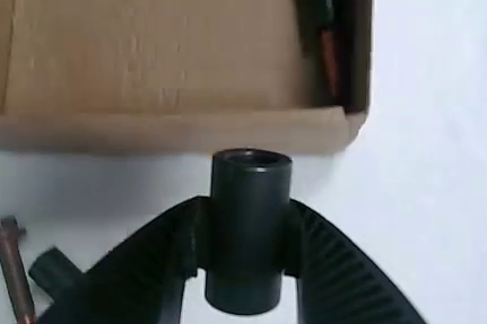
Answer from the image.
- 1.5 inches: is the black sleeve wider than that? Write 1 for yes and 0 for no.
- 0
